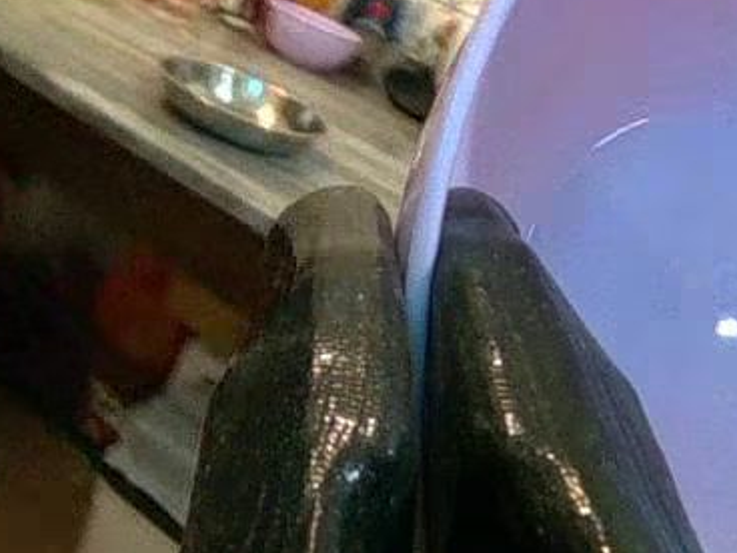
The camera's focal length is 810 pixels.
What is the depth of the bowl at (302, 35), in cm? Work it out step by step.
True size ≈ 12.6 cm
Edge pixels: (265, 17), (350, 59)
Size in the image = √((350 - 265)² + (59 - 17)²) = 95 px
Depth = focal length · true size / size in the image = 810 · 12.6 / 95 = 107.4 cm
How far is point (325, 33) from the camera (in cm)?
106.3
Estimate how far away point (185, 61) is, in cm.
73.3
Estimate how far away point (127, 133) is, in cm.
60.6
